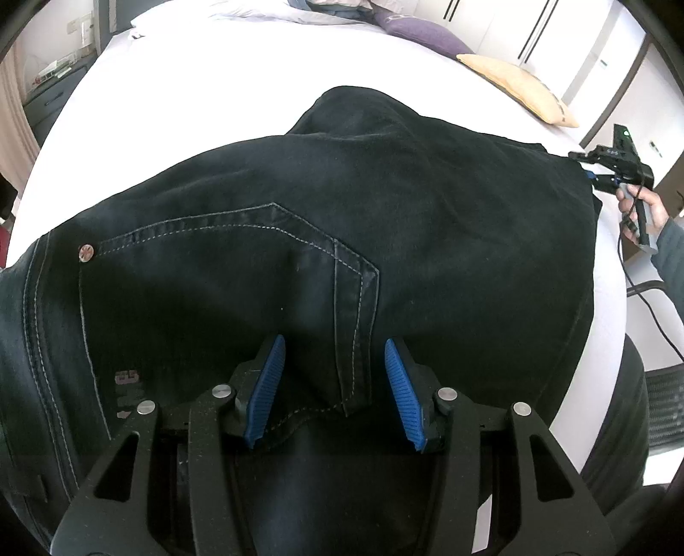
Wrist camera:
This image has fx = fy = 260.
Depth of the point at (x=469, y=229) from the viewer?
~14.7 cm

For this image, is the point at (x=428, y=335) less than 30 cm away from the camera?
yes

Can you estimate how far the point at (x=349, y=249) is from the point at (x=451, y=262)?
~5.8 cm

